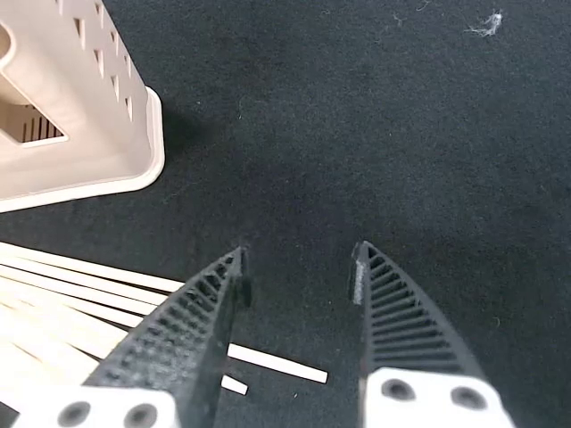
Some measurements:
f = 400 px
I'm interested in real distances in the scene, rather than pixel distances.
Find the distance between point <329, 383> and point <340, 139>. Tell me briefly.
Answer:
Around 13.0 centimeters.
Calculate the distance from point <207, 223> to point <410, 127>. Tell me briefly.
Answer:
Approximately 12.7 centimeters.
Of point <329, 383> and point <207, 223>, which one is farther from the camera? Answer in a sentence.
Answer:
The more distant is point <207, 223>.
How far from the camera would you say point <476, 67> is? Answer in a sentence.
Answer:
The camera is 24.4 centimeters from point <476, 67>.
Distance of point <410, 127> from the lens? Answer in a sentence.
Answer:
It's 23.3 centimeters away.
Please report the distance between the lens and point <512, 179>. Tell me briefly.
Answer:
Estimated at 21.7 centimeters.
How far is it from point <512, 179> over to point <476, 67>? Tell me briefly.
Answer:
About 7.5 centimeters, straight-line.
Work out how far point <340, 139> is from the camera's viewpoint. Tell me briefly.
Answer:
Roughly 23.4 centimeters from the viewpoint.
